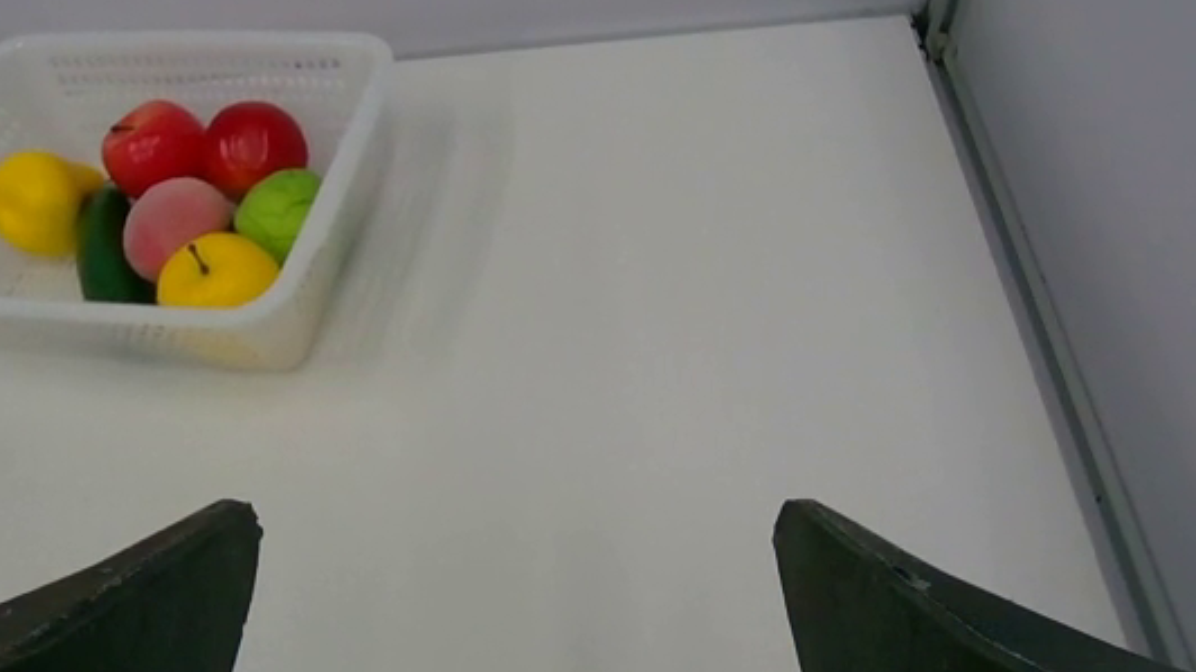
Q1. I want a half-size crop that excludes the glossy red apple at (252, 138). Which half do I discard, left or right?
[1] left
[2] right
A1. 1

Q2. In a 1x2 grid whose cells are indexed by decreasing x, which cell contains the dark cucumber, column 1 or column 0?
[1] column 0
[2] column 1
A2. 2

